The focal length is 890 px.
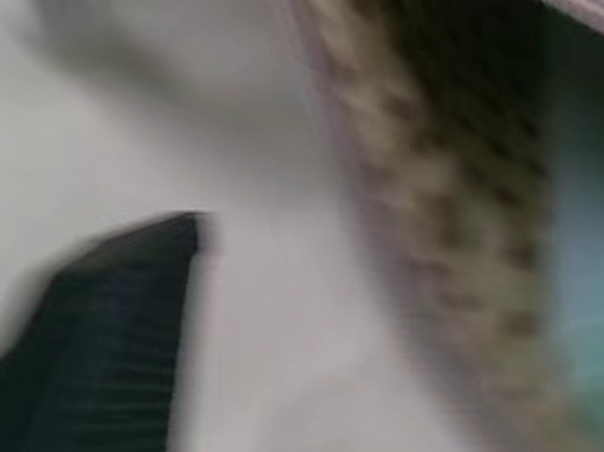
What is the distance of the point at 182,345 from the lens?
88 mm

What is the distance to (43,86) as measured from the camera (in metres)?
0.145

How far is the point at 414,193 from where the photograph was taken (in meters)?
0.115

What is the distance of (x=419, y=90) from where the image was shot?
11.7 cm

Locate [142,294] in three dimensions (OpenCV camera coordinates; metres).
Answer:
(-0.014, 0.006, 0.080)

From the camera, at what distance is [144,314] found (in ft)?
0.260

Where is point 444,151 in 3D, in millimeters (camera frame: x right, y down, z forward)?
(19, -10, 117)

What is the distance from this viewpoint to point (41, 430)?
6.5 cm

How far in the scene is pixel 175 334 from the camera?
0.285 feet

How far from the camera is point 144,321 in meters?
0.079

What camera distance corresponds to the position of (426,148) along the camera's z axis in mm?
116
